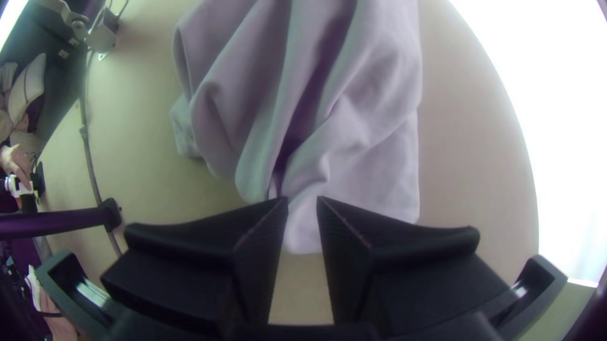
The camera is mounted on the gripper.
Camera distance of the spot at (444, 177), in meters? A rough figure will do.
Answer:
About 0.26 meters.
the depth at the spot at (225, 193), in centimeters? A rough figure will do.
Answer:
About 24 centimeters.
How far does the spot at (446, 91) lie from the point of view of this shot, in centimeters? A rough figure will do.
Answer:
About 27 centimeters.
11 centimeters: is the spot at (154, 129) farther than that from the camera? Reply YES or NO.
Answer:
YES.
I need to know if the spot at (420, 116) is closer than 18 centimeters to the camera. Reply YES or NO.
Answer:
NO.
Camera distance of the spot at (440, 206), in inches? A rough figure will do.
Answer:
About 10 inches.
